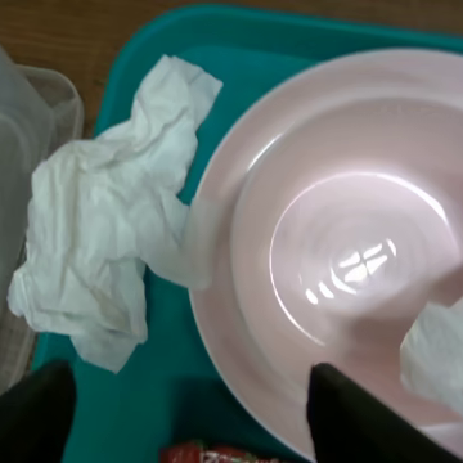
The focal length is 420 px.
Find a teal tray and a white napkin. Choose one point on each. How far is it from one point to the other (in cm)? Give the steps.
Teal tray: at (149, 407), depth: about 19.8 cm
White napkin: at (107, 210), depth: about 18.5 cm
Difference across the image: about 9.4 cm
Depth difference = 19.8 - 18.5 = 1.3 cm
Straight-line distance = sqrt(difference across the image^2 + depth difference^2) = sqrt(9.4^2 + 1.3^2) = 9.5 cm
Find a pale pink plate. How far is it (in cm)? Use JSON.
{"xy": [410, 167], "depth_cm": 18.8}
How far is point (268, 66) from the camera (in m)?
0.22
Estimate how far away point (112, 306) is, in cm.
18.4
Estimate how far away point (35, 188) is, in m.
0.17
